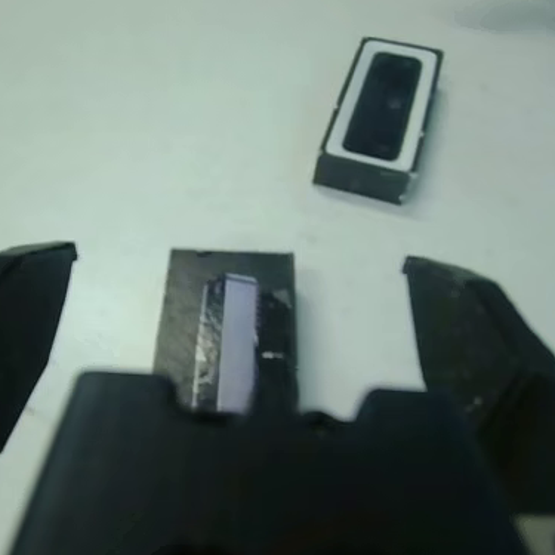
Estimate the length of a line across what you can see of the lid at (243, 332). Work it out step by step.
True span ≈ 5.7 cm
Edges: (159, 330), (294, 334)
Apparent span = √((294 − 159)² + (334 − 330)²) = 135 px
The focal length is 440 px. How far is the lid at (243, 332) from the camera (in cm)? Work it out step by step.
Depth = focal length × true span ÷ apparent span = 440 × 5.7 ÷ 135 = 18.6 cm
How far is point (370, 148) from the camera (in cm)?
24.4
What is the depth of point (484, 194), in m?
0.250
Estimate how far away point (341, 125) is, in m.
0.253
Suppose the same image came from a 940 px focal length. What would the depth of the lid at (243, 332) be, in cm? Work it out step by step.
Depth = focal length × true span ÷ apparent span = 940 × 5.7 ÷ 135 = 39.7 cm
